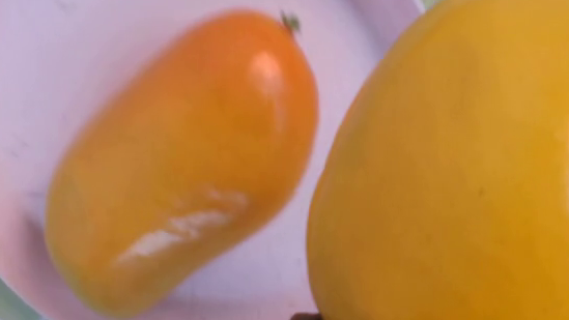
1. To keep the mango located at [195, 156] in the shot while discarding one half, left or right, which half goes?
Right.
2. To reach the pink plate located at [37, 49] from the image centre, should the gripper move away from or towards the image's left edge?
Towards.
